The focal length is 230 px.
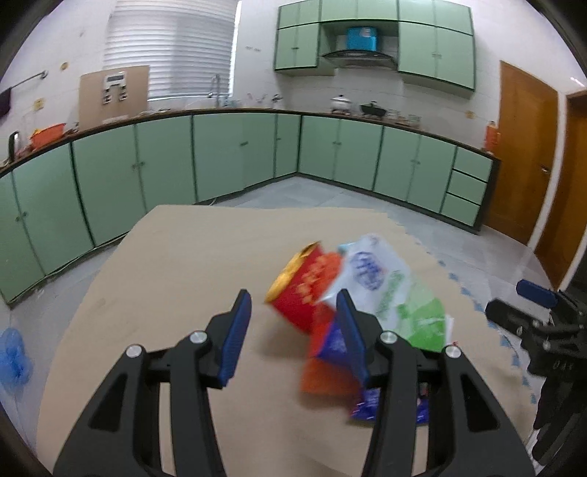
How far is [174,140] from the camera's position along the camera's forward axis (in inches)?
50.02

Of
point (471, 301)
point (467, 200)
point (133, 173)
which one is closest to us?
point (471, 301)

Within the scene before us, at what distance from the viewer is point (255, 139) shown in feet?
6.182

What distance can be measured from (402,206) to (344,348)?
2.242 m

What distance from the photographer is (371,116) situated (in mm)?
2089

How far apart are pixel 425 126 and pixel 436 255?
1.636 m

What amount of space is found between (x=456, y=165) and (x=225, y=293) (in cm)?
217.1

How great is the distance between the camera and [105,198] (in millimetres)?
1002

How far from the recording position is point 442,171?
1.695 m

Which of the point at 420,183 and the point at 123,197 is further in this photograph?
the point at 420,183

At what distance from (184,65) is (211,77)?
1.111 feet

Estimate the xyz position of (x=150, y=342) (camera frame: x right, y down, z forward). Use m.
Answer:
(-0.155, 0.108, 0.187)

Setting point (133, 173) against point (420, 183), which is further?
point (420, 183)

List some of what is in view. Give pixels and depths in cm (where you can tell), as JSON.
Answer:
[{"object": "red snack packet", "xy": [305, 290], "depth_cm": 19.3}, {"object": "blue plastic bag", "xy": [13, 361]}, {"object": "brown table", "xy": [154, 294], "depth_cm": 25.0}, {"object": "white-and-green bag", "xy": [389, 294], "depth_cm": 19.6}, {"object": "blue packet", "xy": [367, 407], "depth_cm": 14.4}]

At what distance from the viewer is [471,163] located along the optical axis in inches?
58.43

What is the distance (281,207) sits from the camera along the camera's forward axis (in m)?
1.835

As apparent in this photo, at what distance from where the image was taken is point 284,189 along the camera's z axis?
87.59 inches

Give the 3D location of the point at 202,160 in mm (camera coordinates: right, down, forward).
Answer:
(-706, -617, 1534)
